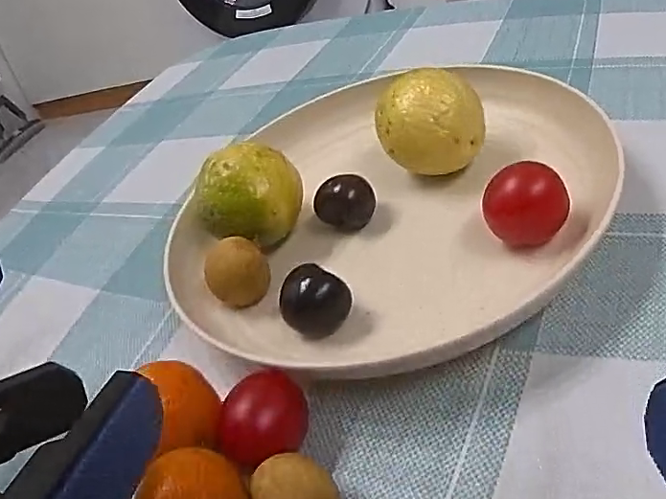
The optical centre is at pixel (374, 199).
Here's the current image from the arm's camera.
- Give the position of the brown longan in the camera frame (x right, y down, z forward), in centimetres.
= (-6.5, 2.0, 22.1)
